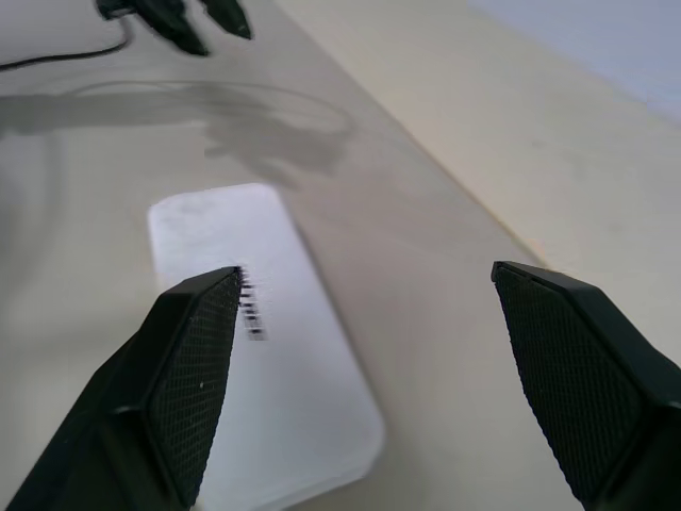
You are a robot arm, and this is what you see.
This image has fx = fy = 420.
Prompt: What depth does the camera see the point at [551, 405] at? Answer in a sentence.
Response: The photo places the point at [551, 405] at a depth of 75 millimeters.

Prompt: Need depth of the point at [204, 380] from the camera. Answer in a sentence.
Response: The distance from the camera to the point at [204, 380] is 74 millimeters.

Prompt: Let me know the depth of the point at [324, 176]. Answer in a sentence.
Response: Looking through the camera, the point at [324, 176] is about 358 millimeters away.

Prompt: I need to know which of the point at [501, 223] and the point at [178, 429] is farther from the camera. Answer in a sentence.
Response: Seen from the camera, of the point at [501, 223] and the point at [178, 429] the further one is the point at [501, 223].

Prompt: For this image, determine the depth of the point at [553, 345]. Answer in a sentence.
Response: In this image, the depth of the point at [553, 345] is roughly 75 millimeters.

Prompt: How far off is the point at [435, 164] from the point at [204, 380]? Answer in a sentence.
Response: The estimated distance from the point at [435, 164] to the point at [204, 380] is 360 millimeters.

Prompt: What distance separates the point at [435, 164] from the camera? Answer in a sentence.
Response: Seen from the camera, the point at [435, 164] lies at a depth of 396 millimeters.

